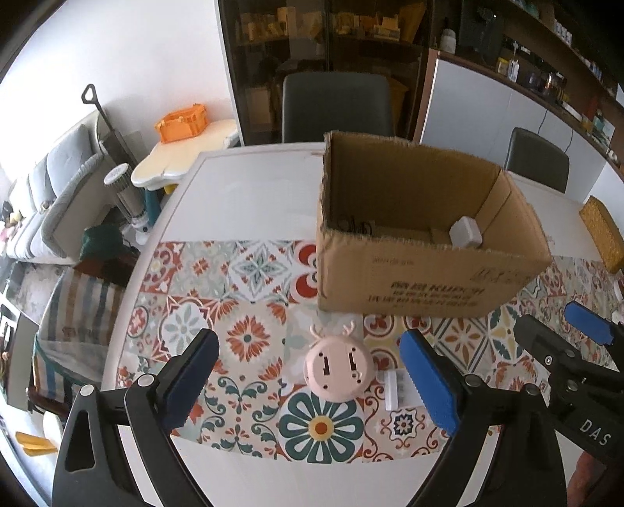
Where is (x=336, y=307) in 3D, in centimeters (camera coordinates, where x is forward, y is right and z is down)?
(26.9, 3.1, 4.8)

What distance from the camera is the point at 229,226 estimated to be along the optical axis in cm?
37.5

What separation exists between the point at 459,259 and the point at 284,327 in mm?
205

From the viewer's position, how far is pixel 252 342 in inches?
10.64

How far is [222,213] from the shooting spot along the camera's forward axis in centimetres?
39.3

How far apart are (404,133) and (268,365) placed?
1222mm

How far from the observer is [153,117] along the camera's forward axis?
1.15 meters

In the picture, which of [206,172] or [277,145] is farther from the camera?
[277,145]

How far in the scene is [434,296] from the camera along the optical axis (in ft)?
0.72

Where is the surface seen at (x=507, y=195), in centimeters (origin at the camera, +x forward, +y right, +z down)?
(21.2, 24.6, -8.6)

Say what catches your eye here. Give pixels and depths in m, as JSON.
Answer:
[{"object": "bench", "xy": [249, 195], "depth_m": 0.415}, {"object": "cardboard box", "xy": [421, 280], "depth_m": 0.193}, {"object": "pink round gadget", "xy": [337, 370], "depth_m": 0.218}]

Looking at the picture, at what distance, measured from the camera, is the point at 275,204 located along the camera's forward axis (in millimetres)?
396

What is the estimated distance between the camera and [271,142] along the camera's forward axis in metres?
1.12

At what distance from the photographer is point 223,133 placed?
110.2cm

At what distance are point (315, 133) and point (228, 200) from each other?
0.49 metres

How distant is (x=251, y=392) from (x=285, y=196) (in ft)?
1.03

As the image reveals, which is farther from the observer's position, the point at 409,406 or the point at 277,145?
the point at 277,145
